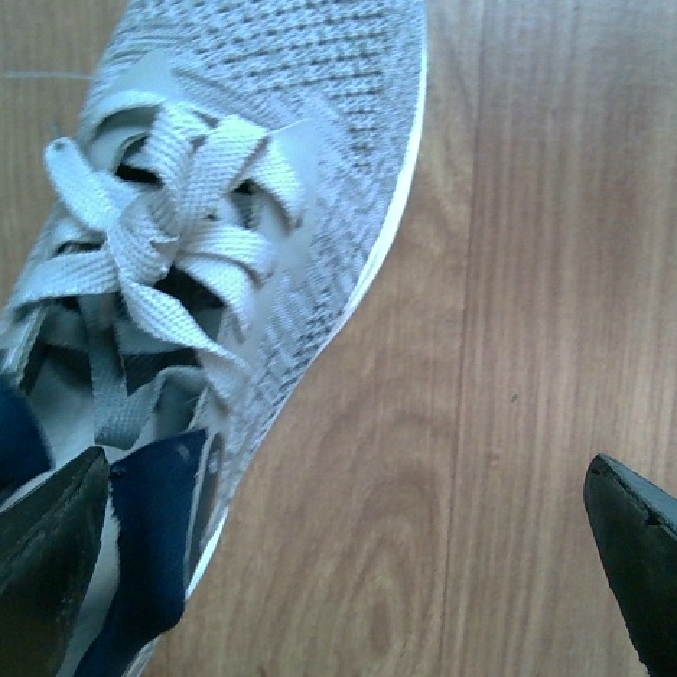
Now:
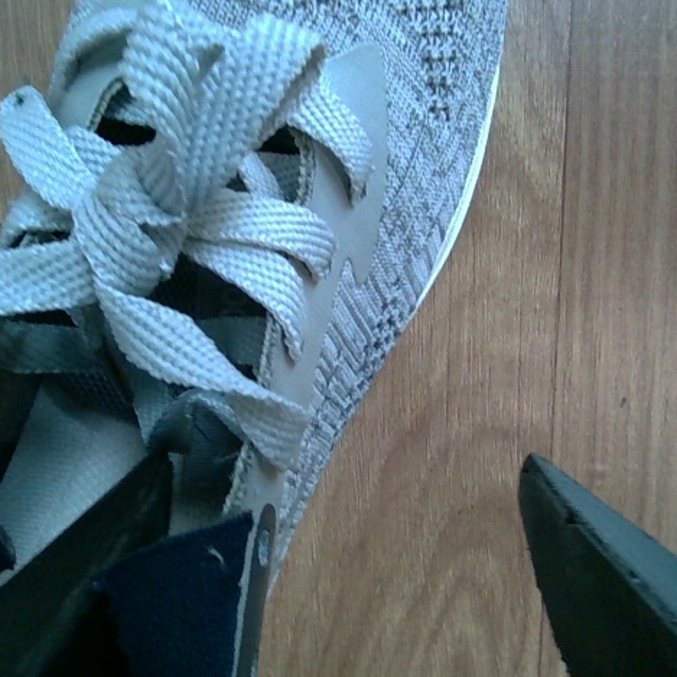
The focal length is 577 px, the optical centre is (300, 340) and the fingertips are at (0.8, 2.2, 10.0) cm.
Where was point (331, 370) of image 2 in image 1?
[271, 351]
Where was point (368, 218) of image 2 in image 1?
[302, 243]
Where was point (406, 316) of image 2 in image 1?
[335, 317]
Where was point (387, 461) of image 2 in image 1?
[324, 439]
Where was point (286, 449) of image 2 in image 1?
[235, 393]
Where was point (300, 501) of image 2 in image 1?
[246, 452]
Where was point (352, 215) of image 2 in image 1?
[290, 240]
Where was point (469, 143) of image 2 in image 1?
[387, 189]
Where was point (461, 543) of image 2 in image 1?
[382, 510]
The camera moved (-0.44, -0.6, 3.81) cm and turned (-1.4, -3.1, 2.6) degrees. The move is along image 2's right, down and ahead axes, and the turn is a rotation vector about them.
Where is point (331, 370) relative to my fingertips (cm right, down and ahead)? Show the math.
Match in image 1: (271, 351)
Lens distortion: small
With the camera's turn undone = (271, 351) rotated by (1.4, 3.1, -2.6) degrees = (302, 337)
Shift in y = 337 - 370 = -33 px
Pixels from centre = 337 - 340 = -3 px
Depth = (focal length * move down - pixels from centre * move ahead) / shift = (577 * (-0.6) - (-3) * 3.81) / (-33) = (-346.2 - (-11.43)) / (-33) = -334.77 / (-33) = 10.1 cm
Right of the camera = (x - centre x) * depth / focal length = (331 - 300) * 10.1 / 577 = 0.5 cm
Down from the camera = (y - centre y) * depth / focal length = (370 - 340) * 10.1 / 577 = 0.5 cm
Offset = (right, down, depth) - fingertips = (0.5, 0.5, 10.1) - (0.8, 2.2, 10.0) = (-0.3, -1.7, 0.1) cm
If I closed now, would that point be between the fingertips? maybe
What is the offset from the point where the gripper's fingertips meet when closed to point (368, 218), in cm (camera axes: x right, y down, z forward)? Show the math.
Match in image 1: (302, 243)
Lens distortion: small
With the camera's turn undone = (302, 243) rotated by (1.4, 3.1, -2.6) degrees = (329, 228)
Shift in x = 329 - 368 = -39 px
Pixels from centre = 329 - 300 = 29 px
Depth = (focal length * move right - pixels from centre * move ahead) / shift = (577 * (-0.44) - 29 * 3.81) / (-39) = (-253.88 - 110.49) / (-39) = -364.37 / (-39) = 9.3 cm
Right of the camera = (x - centre x) * depth / focal length = (368 - 300) * 9.3 / 577 = 1.1 cm
Down from the camera = (y - centre y) * depth / focal length = (218 - 340) * 9.3 / 577 = -2.0 cm
Offset = (right, down, depth) - fingertips = (1.1, -2.0, 9.3) - (0.8, 2.2, 10.0) = (0.3, -4.2, -0.7) cm
If I closed now, would that point be between the fingertips? no
